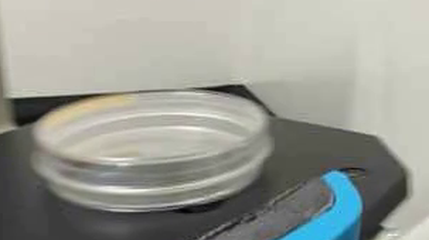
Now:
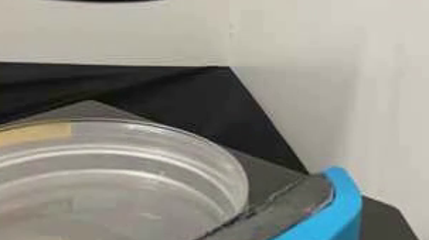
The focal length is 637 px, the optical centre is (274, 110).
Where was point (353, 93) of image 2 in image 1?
[352, 90]
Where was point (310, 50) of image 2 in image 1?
[314, 58]
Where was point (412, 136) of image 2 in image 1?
[402, 118]
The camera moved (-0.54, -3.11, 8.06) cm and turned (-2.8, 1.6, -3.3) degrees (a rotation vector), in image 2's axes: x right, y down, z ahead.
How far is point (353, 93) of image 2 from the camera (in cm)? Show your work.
Same point in image 1: (352, 90)
Lens distortion: small
With the camera's turn undone = (352, 90) rotated by (2.8, -1.6, 3.3) degrees = (336, 63)
Disparity in y = 63 − 93 = -30 px
Pixels from centre = 63 − 110 = -47 px
Depth = (focal length × move down − pixels from centre × move ahead) ÷ disparity = (637 × (-3.11) − (-47) × 8.06) ÷ (-30) = (-1981.07 − (-378.82)) ÷ (-30) = -1602.25 ÷ (-30) = 53.4 cm
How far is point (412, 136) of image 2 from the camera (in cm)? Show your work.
Same point in image 1: (402, 118)
Lens distortion: small
With the camera's turn undone = (402, 118) rotated by (2.8, -1.6, 3.3) degrees = (384, 94)
Disparity in y = 94 − 136 = -42 px
Pixels from centre = 94 − 110 = -16 px
Depth = (focal length × move down − pixels from centre × move ahead) ÷ disparity = (637 × (-3.11) − (-16) × 8.06) ÷ (-42) = (-1981.07 − (-128.96)) ÷ (-42) = -1852.11 ÷ (-42) = 44.1 cm
